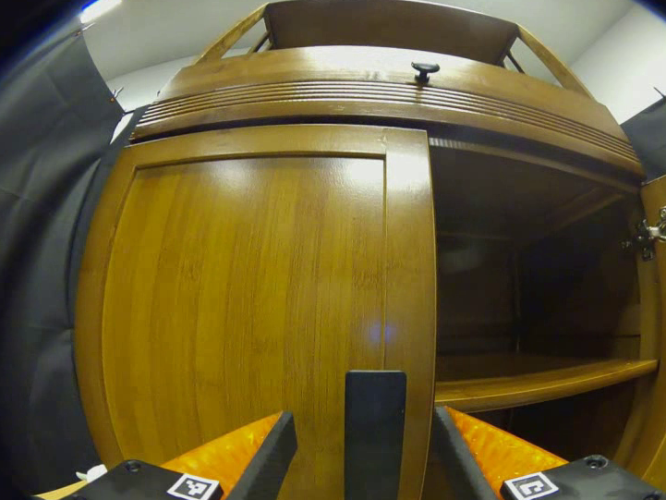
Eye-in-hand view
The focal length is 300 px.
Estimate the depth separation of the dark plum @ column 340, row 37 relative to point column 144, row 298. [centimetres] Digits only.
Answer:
not found
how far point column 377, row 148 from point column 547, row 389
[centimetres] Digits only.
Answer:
24.2
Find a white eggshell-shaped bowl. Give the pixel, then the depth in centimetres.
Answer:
white eggshell-shaped bowl not visible
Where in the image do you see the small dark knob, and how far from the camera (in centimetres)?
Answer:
column 425, row 69, 22.2 cm
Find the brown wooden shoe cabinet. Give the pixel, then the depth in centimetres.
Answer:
column 376, row 109, 22.2 cm
